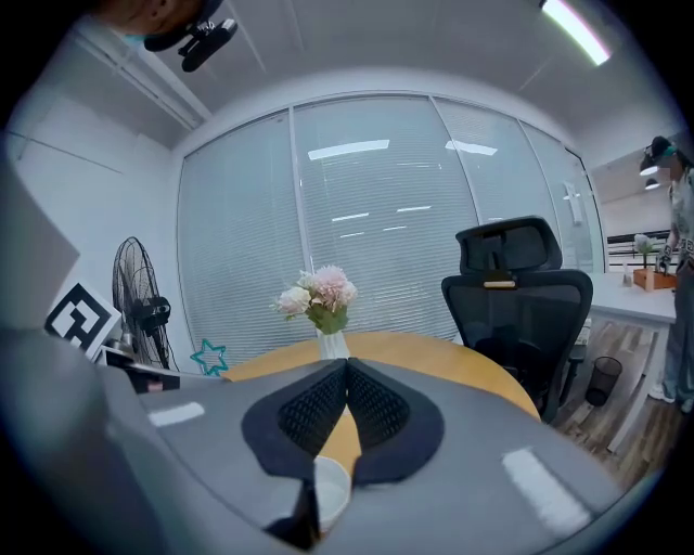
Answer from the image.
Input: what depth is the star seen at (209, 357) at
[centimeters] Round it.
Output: About 99 cm.
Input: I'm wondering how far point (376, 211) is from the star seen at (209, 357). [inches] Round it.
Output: About 63 in.
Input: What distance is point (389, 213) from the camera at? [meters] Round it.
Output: About 0.91 m.
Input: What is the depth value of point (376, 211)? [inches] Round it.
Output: About 36 in.
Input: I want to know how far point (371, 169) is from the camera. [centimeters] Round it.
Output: About 90 cm.
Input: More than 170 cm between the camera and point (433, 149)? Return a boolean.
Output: False
